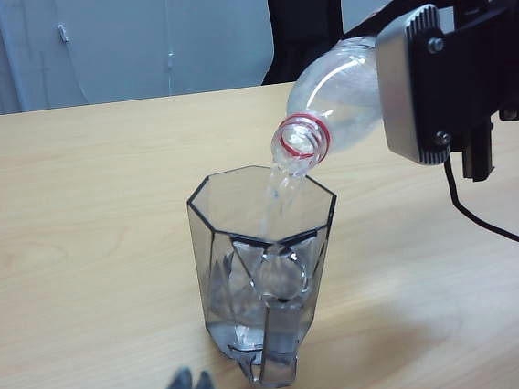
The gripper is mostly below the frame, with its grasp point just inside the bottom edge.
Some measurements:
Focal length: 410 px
Operator: Give the straight-line distance between the bottle and the tool tip. I need it in cm.
Robot: 19.8
